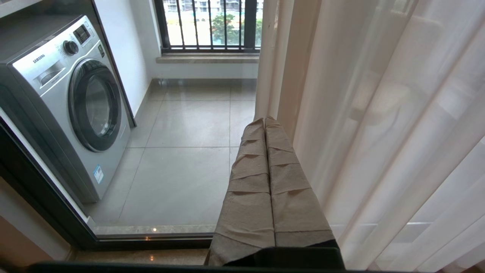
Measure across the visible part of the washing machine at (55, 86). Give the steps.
Physical size ~ 89.2 cm
Endpoints: (30, 17), (98, 200)
Size in pixels = sqrt((98 - 30)**2 + (200 - 17)**2) = 195 px
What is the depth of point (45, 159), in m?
0.978
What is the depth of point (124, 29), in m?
1.574
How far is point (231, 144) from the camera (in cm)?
163.9
